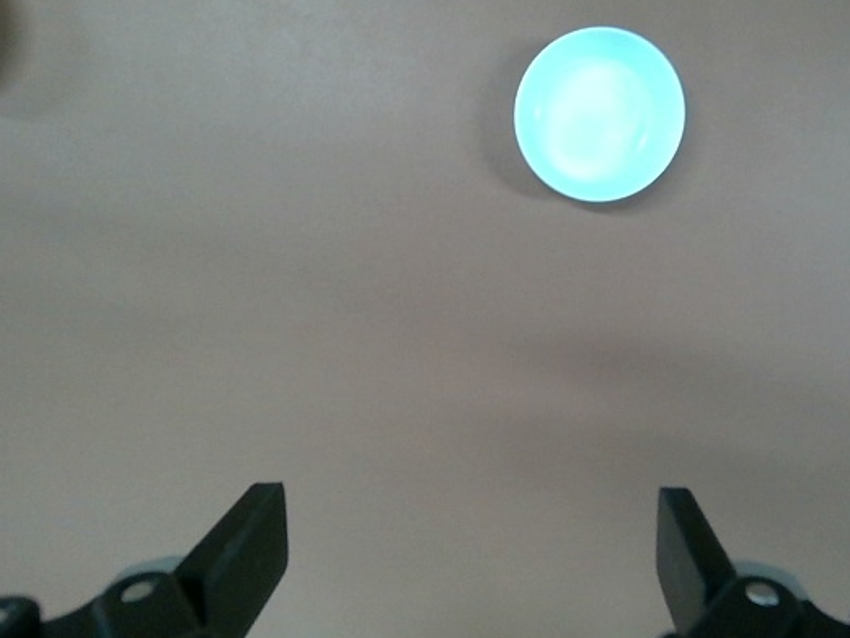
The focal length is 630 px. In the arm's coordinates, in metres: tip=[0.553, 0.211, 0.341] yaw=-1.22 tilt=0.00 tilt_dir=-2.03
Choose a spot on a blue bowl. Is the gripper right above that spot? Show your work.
Blue bowl: at (601, 105)
Spot straight below the gripper: (500, 294)
Error right in the image ~ 0.079 m
Error up in the image ~ 0.146 m
Image right, in the arm's axes = (cos(yaw), sin(yaw)) = (cos(-1.22), sin(-1.22)) = (0.344, -0.939)
Image up, in the arm's axes = (-sin(yaw), cos(yaw)) = (0.939, 0.344)
Move = error right * image right + error up * image up = 0.079 * (0.344, -0.939) + 0.146 * (0.939, 0.344) = (0.164, -0.024) m
Goal = tip + move = (0.553, 0.211) + (0.164, -0.024) = (0.717, 0.187) m
Distance to move = sqrt(0.164**2 + (-0.024)**2) = 0.166 m
Lined up (within 0.02 m)? 0.166 >= 0.02, so no
